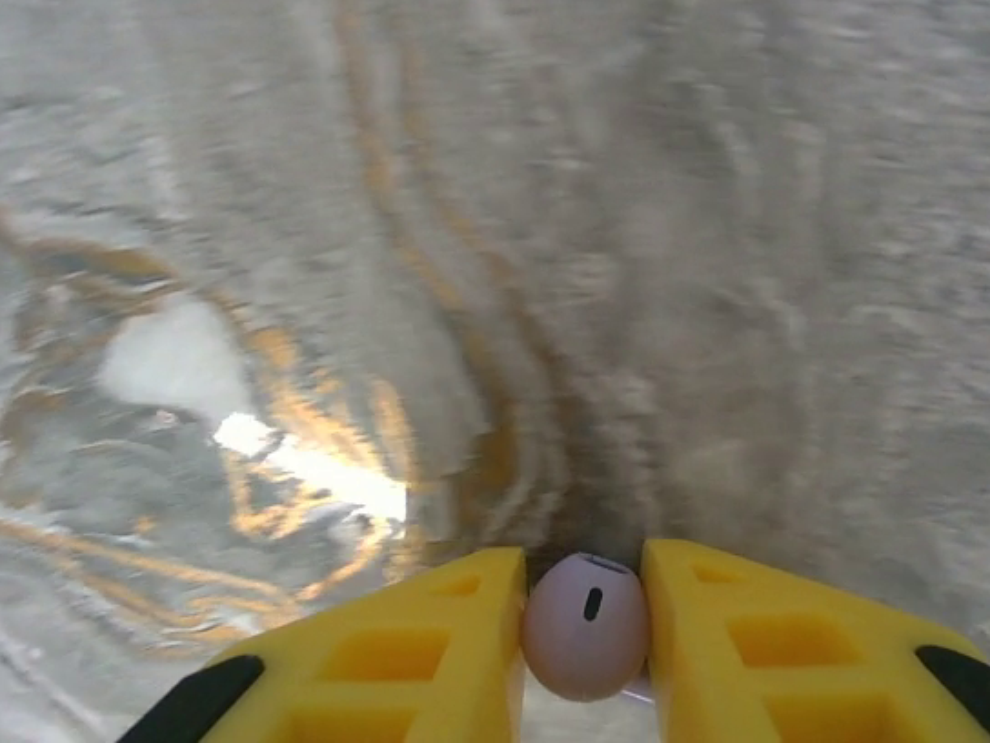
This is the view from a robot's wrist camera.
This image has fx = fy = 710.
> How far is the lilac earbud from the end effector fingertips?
0.009 metres
